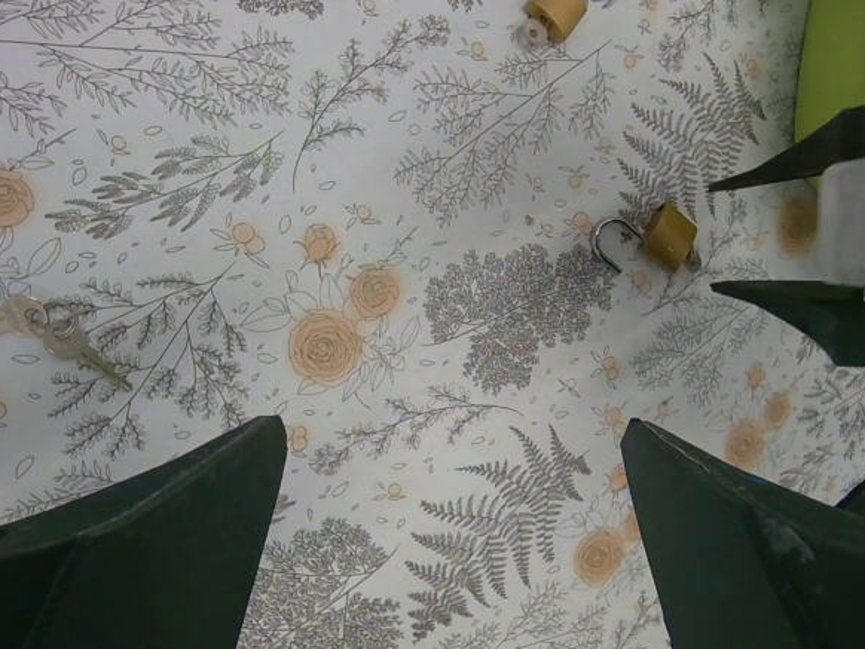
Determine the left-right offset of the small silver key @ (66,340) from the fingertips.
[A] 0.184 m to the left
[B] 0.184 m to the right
A

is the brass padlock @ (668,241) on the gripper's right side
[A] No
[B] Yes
B

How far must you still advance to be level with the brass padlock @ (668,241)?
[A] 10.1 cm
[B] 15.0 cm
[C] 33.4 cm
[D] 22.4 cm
D

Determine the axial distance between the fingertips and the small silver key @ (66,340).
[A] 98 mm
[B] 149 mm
A

